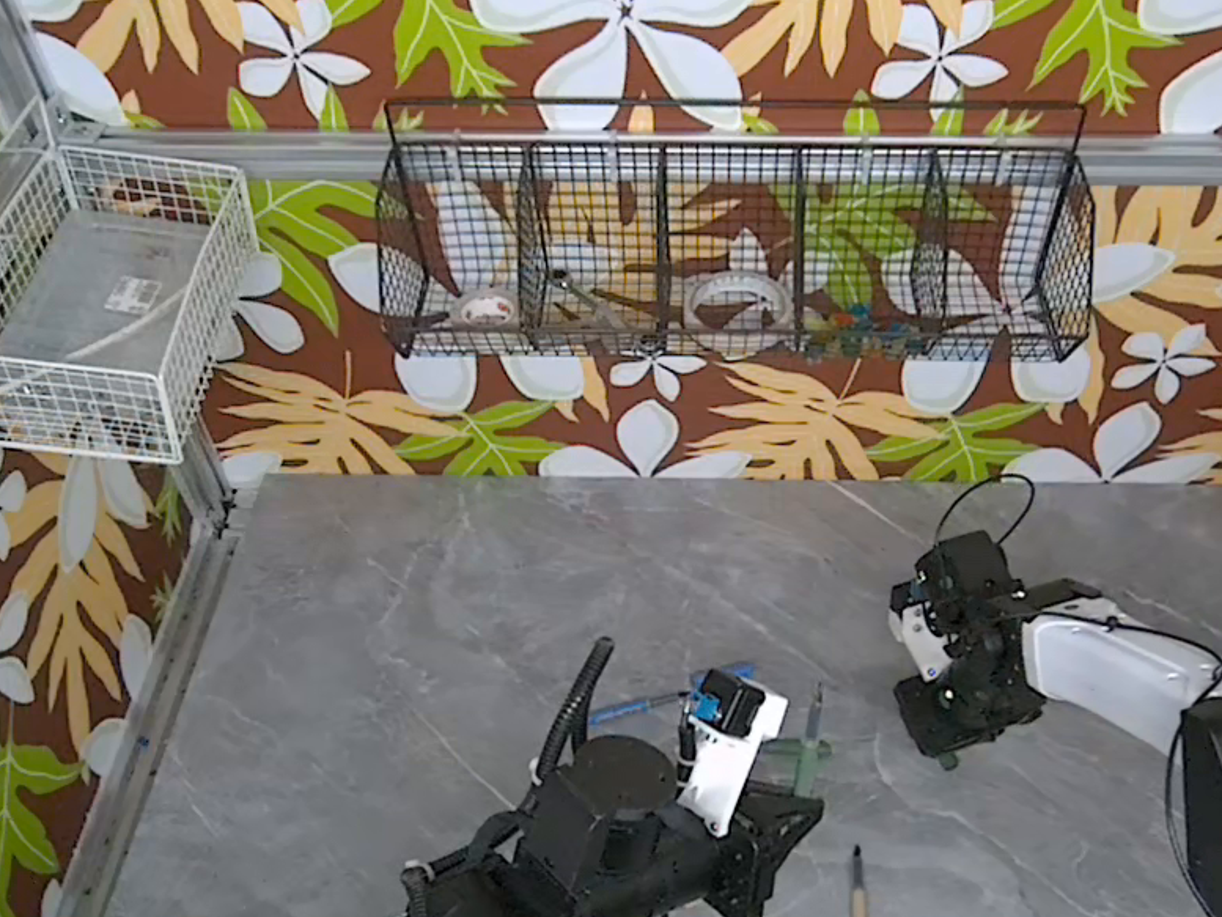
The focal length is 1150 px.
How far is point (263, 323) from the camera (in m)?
1.104
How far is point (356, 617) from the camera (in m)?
1.132
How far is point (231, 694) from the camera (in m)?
1.083
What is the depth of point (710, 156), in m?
0.934
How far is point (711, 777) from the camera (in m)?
0.684
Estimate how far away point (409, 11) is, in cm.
87.4
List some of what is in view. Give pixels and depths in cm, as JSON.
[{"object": "white wire basket", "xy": [84, 301], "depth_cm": 87.4}, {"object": "black wire basket", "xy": [535, 227], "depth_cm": 98.6}]
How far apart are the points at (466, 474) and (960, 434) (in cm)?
53.0
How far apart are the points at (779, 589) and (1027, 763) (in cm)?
29.2
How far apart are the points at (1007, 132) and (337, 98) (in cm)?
54.7
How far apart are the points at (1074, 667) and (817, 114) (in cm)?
50.7
